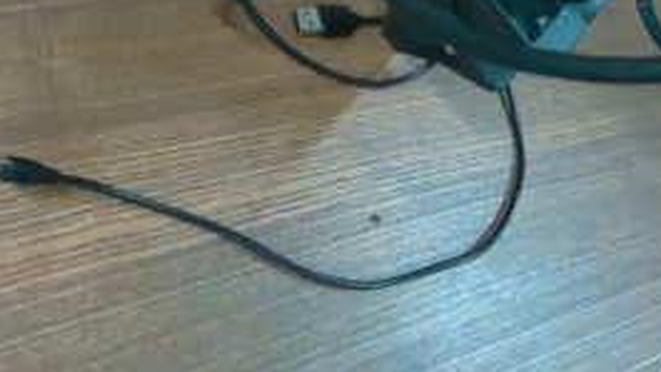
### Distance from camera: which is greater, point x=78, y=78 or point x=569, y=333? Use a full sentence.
As for point x=78, y=78 and point x=569, y=333, the farther away is point x=569, y=333.

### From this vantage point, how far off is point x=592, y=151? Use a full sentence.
The camera sees point x=592, y=151 at a depth of 44.9 cm.

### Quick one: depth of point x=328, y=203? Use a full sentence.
Measured from the camera, point x=328, y=203 is 35.6 cm away.

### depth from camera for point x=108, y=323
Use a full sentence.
Relative to the camera, point x=108, y=323 sits at a depth of 29.9 cm.

